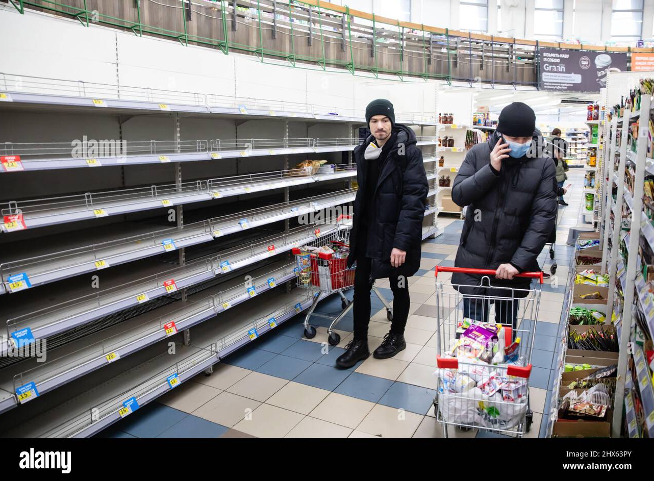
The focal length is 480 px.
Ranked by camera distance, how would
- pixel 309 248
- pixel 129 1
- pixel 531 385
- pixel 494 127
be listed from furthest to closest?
pixel 494 127 → pixel 129 1 → pixel 309 248 → pixel 531 385

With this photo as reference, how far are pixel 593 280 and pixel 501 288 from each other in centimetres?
203

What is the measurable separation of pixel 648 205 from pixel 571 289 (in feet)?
8.32

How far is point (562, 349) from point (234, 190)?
2.59 meters

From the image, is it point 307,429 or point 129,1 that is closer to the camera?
point 307,429

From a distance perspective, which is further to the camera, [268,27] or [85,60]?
[268,27]

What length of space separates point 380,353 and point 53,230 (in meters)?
2.50

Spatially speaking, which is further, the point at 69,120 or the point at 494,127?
the point at 494,127

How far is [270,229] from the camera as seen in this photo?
4.90m

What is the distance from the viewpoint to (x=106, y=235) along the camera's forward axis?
3.23m

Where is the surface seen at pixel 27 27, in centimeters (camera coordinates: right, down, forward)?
(-207, -148, 329)

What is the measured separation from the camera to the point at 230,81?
5.26 metres

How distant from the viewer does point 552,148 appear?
20.5ft

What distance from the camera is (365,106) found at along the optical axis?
790cm

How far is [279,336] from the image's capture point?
4191 millimetres

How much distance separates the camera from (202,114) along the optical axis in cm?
337

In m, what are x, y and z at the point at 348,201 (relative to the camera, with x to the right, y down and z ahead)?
(0.24, -0.44, 5.36)

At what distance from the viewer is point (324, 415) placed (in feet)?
9.63

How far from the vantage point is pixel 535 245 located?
2513 millimetres

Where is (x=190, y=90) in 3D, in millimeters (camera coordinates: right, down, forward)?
(-1365, -1500, 4755)

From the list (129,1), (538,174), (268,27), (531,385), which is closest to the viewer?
(538,174)

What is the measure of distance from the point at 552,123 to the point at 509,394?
27698 millimetres

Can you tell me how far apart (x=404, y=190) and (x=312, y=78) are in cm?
371
